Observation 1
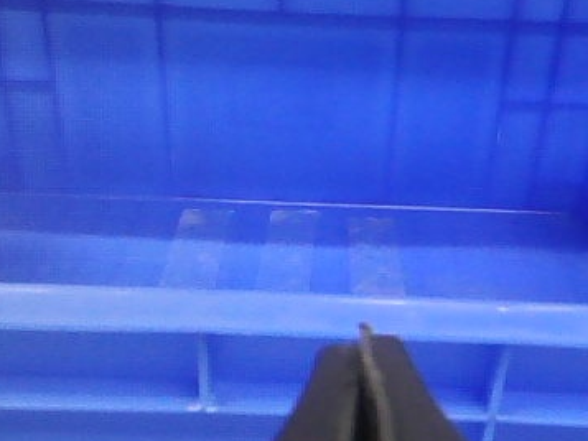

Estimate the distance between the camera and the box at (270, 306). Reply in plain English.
The depth at the box at (270, 306) is 6.7 in.

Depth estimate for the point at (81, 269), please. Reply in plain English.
The distance between the lens and the point at (81, 269) is 16.4 in.

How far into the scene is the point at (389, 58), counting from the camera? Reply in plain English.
The point at (389, 58) has a depth from the camera of 16.5 in.

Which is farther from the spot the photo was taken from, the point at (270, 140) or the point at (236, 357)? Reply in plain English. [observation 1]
Of the pair the point at (270, 140) and the point at (236, 357), the one farther out is the point at (270, 140).

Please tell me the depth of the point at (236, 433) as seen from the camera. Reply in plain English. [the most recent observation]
The point at (236, 433) lies at roughly 7.4 in from the camera.

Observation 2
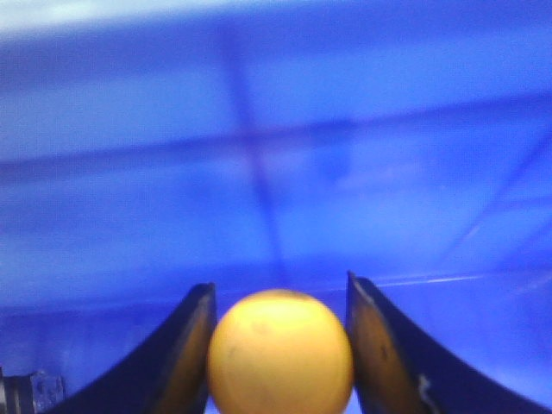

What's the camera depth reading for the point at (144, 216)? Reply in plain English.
The camera's distance to the point at (144, 216) comes out to 5.0 in.

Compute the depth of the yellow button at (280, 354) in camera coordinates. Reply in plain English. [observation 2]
The camera sees the yellow button at (280, 354) at a depth of 3.5 in.

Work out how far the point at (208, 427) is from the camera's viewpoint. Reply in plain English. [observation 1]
The point at (208, 427) lies at roughly 7.4 in from the camera.

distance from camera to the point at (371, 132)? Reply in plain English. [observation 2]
The z-distance from the camera to the point at (371, 132) is 4.0 in.

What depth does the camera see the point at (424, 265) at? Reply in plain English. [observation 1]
The point at (424, 265) sits 16.5 in from the camera.

